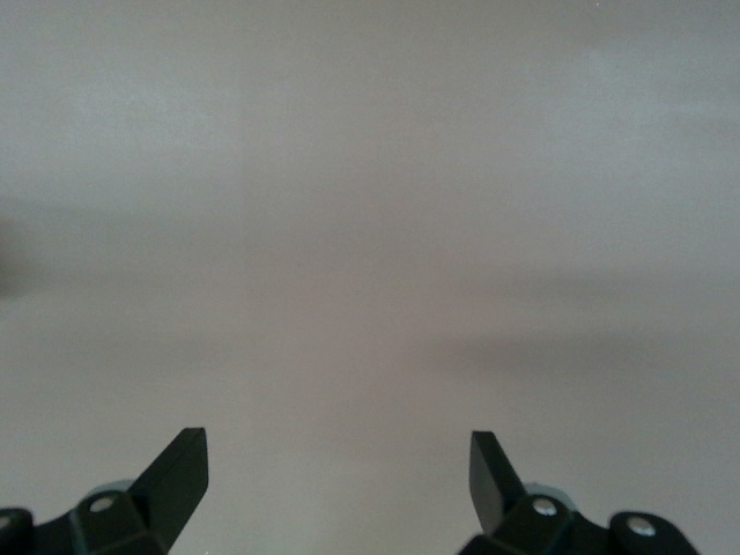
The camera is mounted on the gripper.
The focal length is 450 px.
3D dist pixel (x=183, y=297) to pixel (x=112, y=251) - 91 millimetres
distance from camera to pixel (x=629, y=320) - 500 millimetres
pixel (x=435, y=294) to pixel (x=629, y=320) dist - 222 millimetres
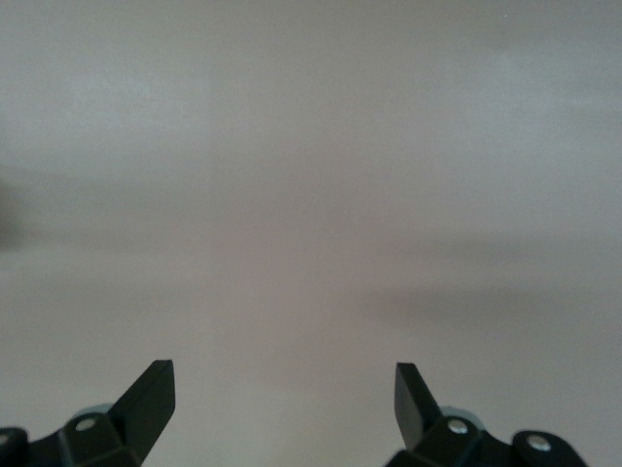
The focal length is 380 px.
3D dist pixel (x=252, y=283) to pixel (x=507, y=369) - 382 millimetres
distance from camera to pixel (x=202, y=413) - 553 millimetres
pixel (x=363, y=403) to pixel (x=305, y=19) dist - 519 millimetres
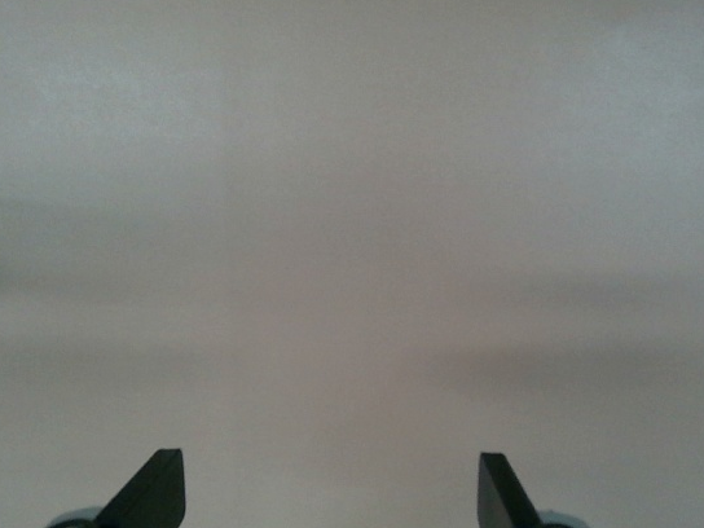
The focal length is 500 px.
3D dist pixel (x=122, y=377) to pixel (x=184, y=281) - 125 millimetres
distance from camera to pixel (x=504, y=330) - 494 millimetres
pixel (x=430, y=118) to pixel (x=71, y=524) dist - 420 millimetres
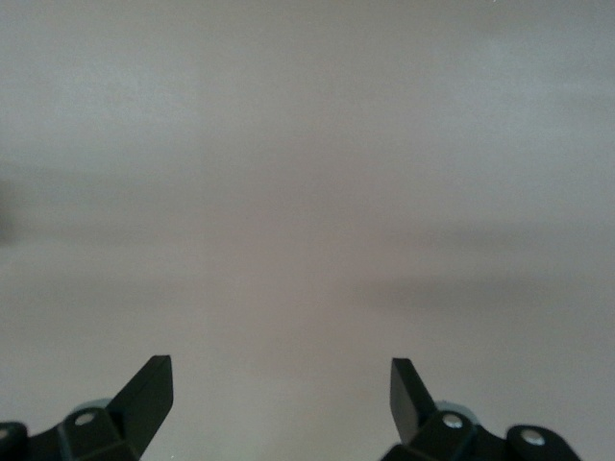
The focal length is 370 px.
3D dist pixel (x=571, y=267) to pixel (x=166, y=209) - 551 millimetres
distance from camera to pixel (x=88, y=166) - 480 millimetres
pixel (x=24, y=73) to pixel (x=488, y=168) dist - 595 millimetres
